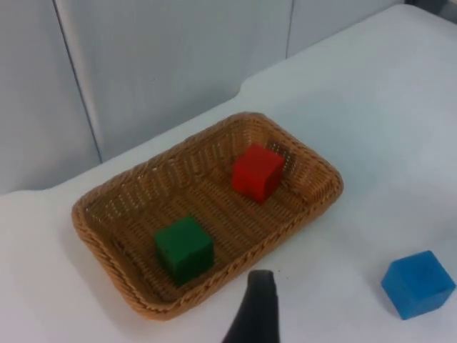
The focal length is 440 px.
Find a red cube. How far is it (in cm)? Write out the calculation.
Location: (258, 172)
Edge pixels: (245, 196), (269, 148)
Size in pixels = sqrt((269 - 245)^2 + (196 - 148)^2) = 54 px
Real size: about 7.0 cm
Distance from the camera = focal length * real size / size in pixels = 440 * 7.0 / 54 = 57.0 cm
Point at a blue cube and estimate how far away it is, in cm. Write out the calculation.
Location: (418, 283)
Edge pixels: (390, 300), (443, 267)
Size in pixels = sqrt((443 - 390)^2 + (300 - 267)^2) = 62 px
Real size: about 6.7 cm
Distance from the camera = focal length * real size / size in pixels = 440 * 6.7 / 62 = 47.5 cm
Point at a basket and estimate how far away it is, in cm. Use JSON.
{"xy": [78, 219], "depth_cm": 49.5}
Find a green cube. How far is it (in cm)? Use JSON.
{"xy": [183, 249], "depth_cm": 47.2}
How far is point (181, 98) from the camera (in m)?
0.715
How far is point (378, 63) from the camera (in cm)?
83.3
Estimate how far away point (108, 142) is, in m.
0.667
